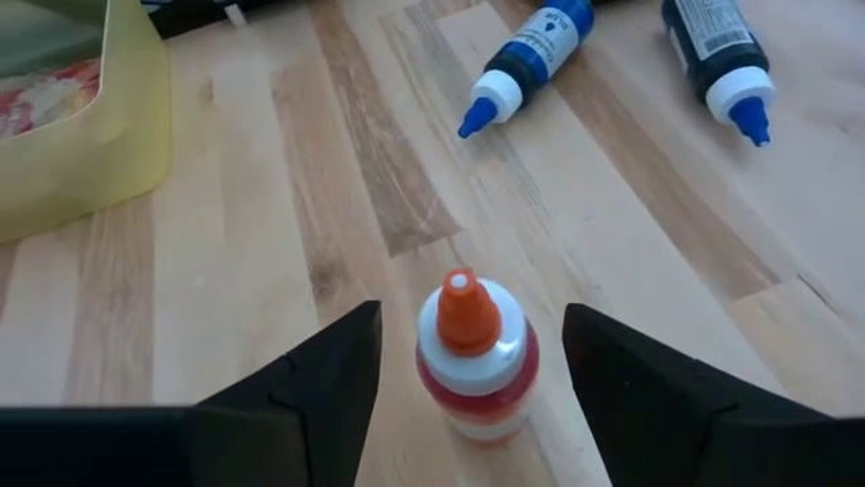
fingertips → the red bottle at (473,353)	1.1 cm
